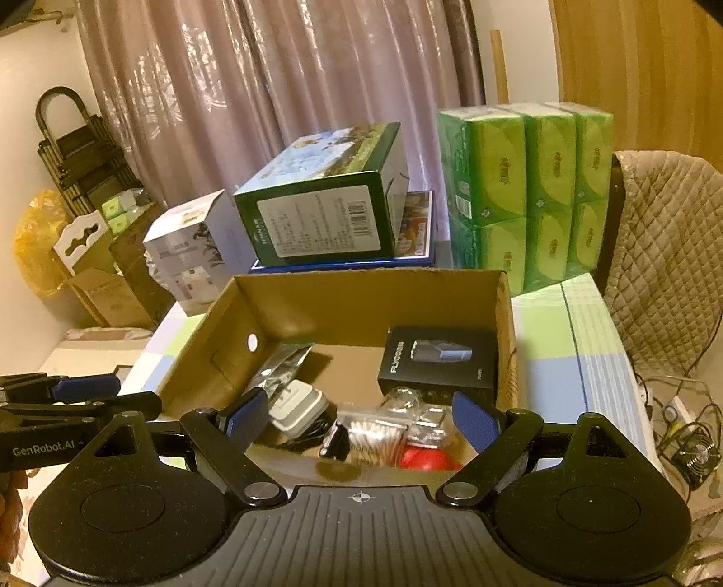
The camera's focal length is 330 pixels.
1. how much deeper in the frame is the point at (258,155) than the point at (464,457)
(Unit: m)
Relative to the point at (464,457), the point at (258,155) is further back by 1.094 meters.
2. I'm trying to tell which is farther from the camera, the point at (225,140) or the point at (271,536).
Comparing how far the point at (225,140) and the point at (271,536) are from the camera, the farther is the point at (225,140).
3. camera to the point at (173,379) distance pls
(Unit: m)
The depth of the point at (173,379) is 0.321 meters.
4. What's the camera's distance to the point at (154,307)? (Unit: m)
The camera sees the point at (154,307) at a depth of 1.144 meters.
